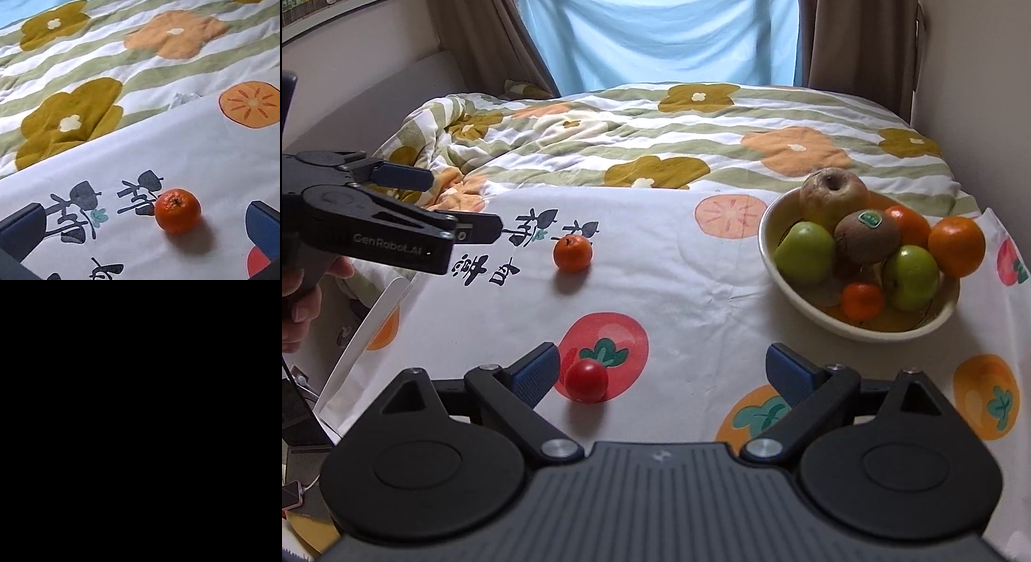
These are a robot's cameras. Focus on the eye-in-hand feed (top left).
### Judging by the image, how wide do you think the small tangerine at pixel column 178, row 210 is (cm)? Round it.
4 cm

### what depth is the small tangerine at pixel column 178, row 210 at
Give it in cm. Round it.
26 cm

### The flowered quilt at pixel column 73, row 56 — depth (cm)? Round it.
91 cm

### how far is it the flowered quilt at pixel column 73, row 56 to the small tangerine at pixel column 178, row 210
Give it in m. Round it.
0.75 m

